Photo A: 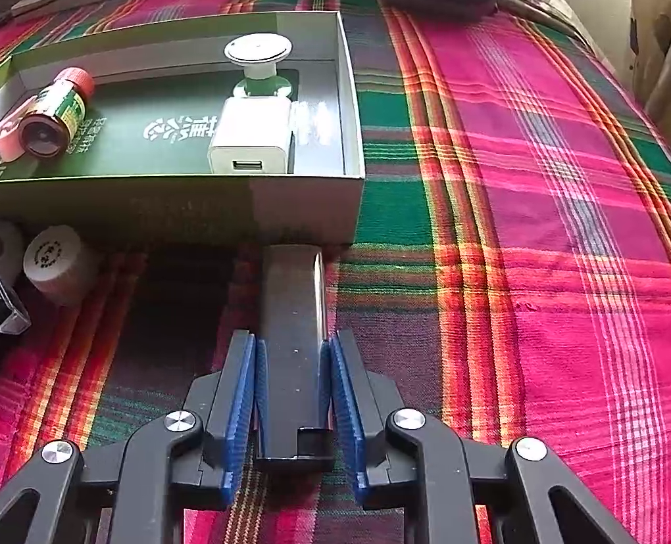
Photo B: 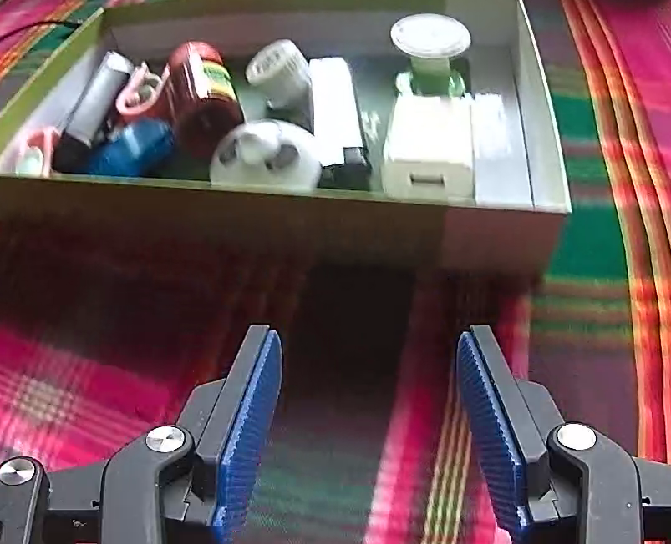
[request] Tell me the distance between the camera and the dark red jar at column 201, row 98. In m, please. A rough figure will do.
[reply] 0.19
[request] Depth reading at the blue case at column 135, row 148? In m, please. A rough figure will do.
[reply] 0.20
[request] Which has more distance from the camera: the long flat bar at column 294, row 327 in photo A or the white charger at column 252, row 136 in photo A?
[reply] white charger
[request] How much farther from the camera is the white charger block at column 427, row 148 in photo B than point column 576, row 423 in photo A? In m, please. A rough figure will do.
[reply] 0.06
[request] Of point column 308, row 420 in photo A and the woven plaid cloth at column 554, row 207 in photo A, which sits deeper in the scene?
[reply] woven plaid cloth at column 554, row 207 in photo A
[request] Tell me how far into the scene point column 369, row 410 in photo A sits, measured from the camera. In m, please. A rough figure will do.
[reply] 0.08
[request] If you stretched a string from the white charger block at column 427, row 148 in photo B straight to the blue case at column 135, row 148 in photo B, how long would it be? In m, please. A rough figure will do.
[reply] 0.12
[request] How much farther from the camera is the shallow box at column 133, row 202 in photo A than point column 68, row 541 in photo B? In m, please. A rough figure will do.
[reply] 0.06
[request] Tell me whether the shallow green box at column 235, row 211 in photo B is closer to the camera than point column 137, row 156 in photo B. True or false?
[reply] true
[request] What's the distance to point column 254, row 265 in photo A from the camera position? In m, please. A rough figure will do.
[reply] 0.15
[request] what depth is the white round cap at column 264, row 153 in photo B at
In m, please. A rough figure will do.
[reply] 0.18
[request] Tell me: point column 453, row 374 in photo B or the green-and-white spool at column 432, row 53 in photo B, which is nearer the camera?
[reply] point column 453, row 374 in photo B
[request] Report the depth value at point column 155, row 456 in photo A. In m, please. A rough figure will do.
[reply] 0.07
